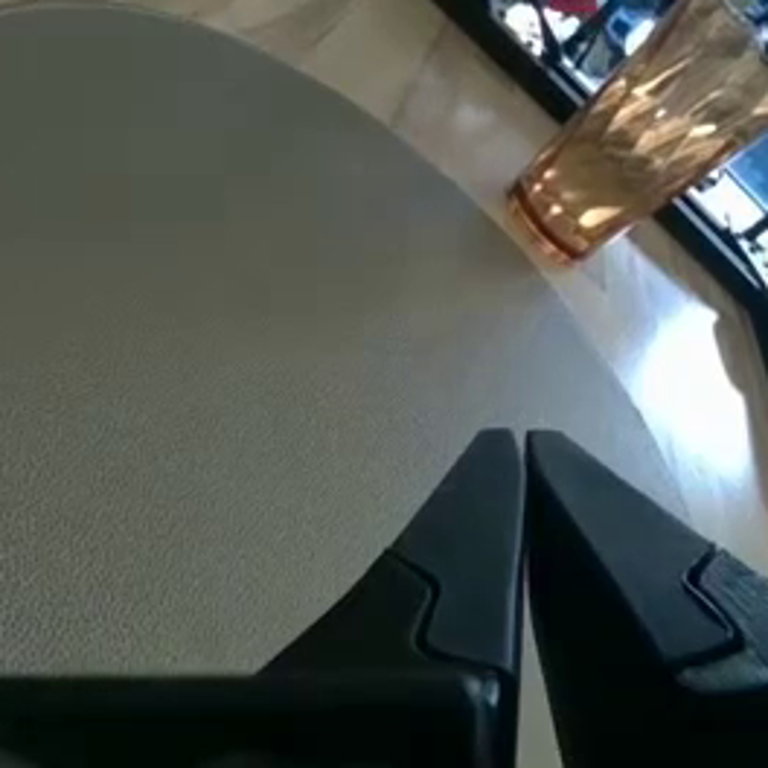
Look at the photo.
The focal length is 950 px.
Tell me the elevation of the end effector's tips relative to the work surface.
0.13 metres.
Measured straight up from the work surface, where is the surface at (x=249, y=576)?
0.00 metres.
